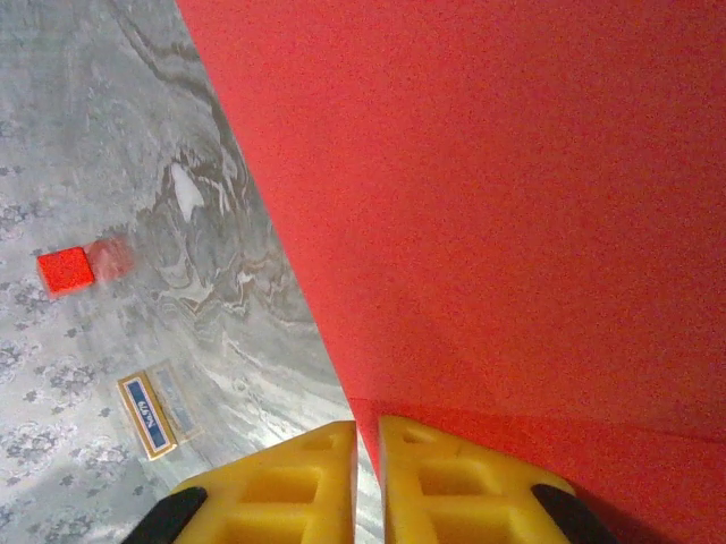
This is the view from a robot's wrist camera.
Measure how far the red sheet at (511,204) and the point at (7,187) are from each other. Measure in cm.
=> 72.3
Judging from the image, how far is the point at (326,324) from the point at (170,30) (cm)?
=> 8.5
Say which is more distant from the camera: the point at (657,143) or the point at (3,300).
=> point at (3,300)
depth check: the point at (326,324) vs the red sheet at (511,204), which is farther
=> point at (326,324)
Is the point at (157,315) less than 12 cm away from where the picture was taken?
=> No
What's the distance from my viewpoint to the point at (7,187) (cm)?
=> 57.7
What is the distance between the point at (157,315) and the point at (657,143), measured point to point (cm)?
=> 23.0
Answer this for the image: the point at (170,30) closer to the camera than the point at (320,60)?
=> No
